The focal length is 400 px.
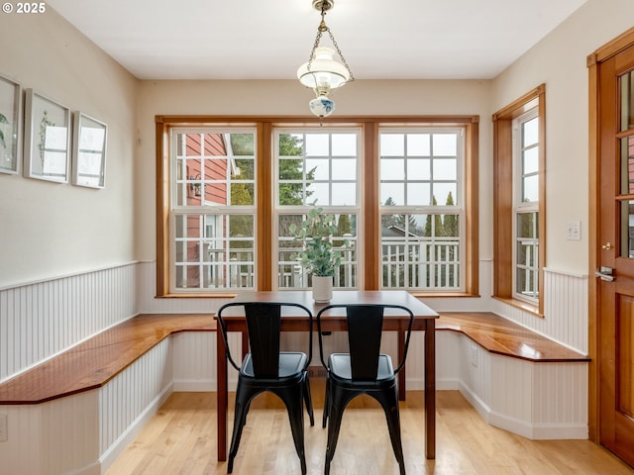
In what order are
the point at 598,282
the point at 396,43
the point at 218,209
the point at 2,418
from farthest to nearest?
1. the point at 218,209
2. the point at 396,43
3. the point at 598,282
4. the point at 2,418

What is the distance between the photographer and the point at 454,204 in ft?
12.2

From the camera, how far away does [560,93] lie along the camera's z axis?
8.70 feet

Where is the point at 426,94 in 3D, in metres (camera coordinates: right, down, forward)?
(0.98, -1.28, 3.59)

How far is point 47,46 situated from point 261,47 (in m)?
1.35

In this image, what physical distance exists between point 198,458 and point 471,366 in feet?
6.34

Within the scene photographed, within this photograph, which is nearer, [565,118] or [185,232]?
[565,118]

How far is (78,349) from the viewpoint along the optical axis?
2584mm

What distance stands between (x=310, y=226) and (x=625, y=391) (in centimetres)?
197

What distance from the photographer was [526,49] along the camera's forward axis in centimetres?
302

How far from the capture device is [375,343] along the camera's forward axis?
6.40ft

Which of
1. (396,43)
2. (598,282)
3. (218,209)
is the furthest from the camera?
(218,209)

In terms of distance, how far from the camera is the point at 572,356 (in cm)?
241

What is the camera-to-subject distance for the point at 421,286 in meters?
3.74

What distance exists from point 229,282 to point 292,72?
6.43 feet

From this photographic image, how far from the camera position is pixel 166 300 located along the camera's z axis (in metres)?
3.61

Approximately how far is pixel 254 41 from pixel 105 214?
1699 millimetres

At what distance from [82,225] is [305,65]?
185cm

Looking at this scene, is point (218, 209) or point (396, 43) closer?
point (396, 43)

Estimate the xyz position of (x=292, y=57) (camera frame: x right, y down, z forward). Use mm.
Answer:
(-190, -1405, 3131)

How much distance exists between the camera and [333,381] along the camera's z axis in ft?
6.79

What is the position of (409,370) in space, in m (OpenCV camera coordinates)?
(0.73, 1.05, 3.16)

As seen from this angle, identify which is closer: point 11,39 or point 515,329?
point 11,39
